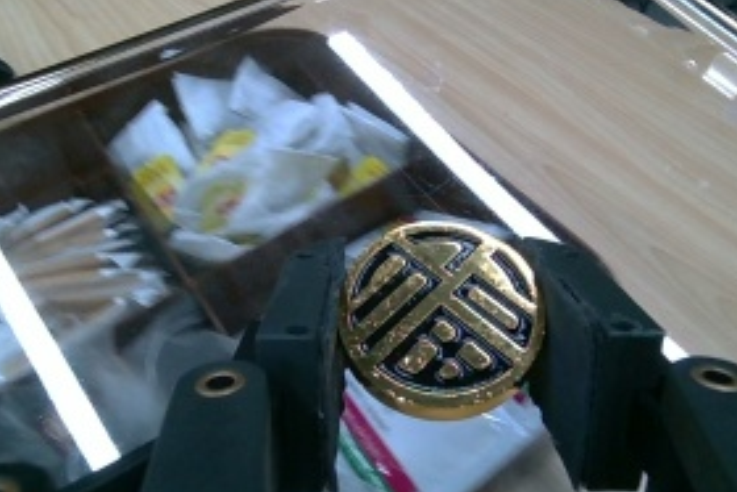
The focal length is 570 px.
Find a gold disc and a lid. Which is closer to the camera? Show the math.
Gold disc: pixel (440, 324), depth ≈ 8.8 cm
Lid: pixel (435, 85), depth ≈ 37.9 cm
Depths: 8.8 < 37.9
Closer: gold disc
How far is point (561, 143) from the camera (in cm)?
34.6
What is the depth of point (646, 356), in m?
0.072
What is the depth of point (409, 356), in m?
0.086
